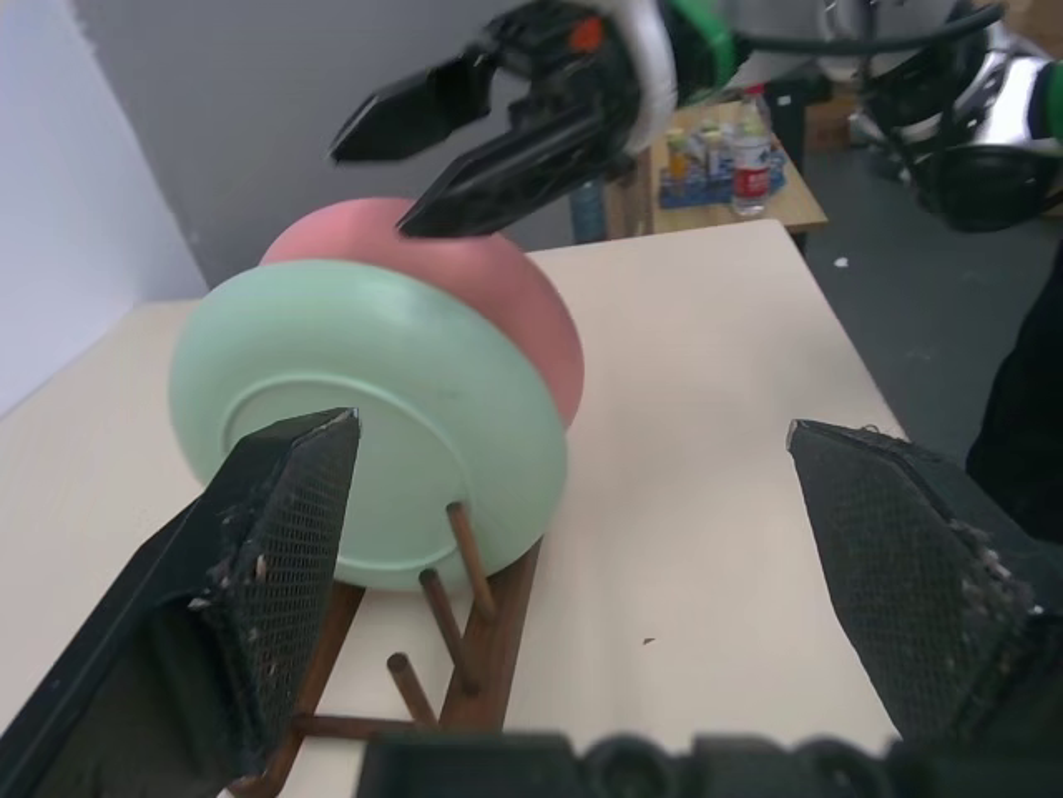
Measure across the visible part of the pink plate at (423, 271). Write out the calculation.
Physical span ≈ 14.0 cm
Edge pixels: (312, 212), (584, 356)
Span in the image = √((584 − 312)² + (356 − 212)²) = 308 px
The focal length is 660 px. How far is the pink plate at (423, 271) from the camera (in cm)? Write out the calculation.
Depth = focal length × physical span / span in the image = 660 × 14.0 / 308 = 30.0 cm
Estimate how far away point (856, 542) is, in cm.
8.4
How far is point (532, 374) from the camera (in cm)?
25.9
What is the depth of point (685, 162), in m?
1.230
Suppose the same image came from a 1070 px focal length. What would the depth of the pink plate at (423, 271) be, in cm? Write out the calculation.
Depth = focal length × physical span / span in the image = 1070 × 14.0 / 308 = 48.6 cm
